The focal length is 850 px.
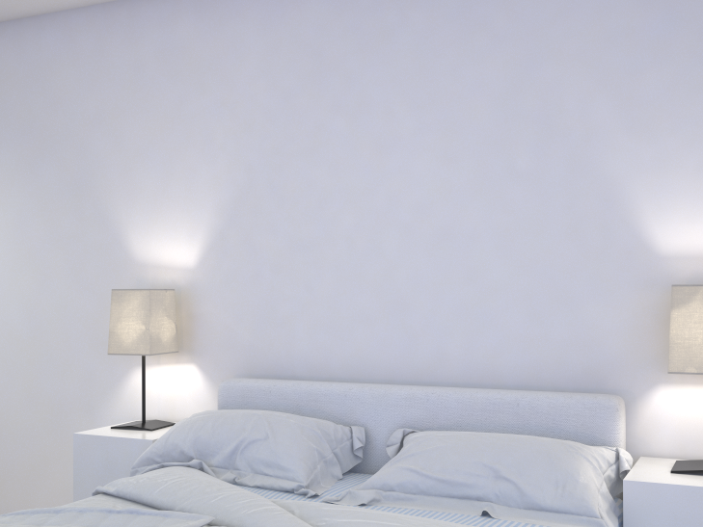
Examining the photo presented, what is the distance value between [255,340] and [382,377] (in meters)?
0.60

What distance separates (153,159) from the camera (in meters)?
3.83

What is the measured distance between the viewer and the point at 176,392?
3.74 metres

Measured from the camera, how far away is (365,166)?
337cm

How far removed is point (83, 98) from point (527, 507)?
277 cm

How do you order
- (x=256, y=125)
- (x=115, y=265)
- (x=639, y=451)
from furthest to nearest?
(x=115, y=265) > (x=256, y=125) > (x=639, y=451)

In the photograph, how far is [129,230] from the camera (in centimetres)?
388

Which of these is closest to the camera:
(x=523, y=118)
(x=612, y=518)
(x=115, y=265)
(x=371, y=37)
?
(x=612, y=518)

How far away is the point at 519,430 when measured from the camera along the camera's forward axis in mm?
2895

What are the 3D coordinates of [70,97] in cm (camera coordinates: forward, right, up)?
(406, -131, 78)

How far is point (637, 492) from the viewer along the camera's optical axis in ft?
8.15

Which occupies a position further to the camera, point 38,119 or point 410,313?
point 38,119

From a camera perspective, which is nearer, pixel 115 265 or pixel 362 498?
pixel 362 498

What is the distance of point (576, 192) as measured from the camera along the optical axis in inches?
118

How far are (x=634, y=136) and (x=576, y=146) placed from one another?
0.65ft

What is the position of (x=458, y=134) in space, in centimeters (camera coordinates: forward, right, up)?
(321, 40, 48)

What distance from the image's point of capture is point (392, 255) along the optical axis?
331 cm

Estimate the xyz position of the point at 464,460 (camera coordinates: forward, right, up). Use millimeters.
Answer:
(2639, 352, -614)

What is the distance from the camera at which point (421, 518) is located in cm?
225

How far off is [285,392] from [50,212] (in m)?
1.60

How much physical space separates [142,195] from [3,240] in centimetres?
87

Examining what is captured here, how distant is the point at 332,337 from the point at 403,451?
0.74 metres

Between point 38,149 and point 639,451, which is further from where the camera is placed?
point 38,149
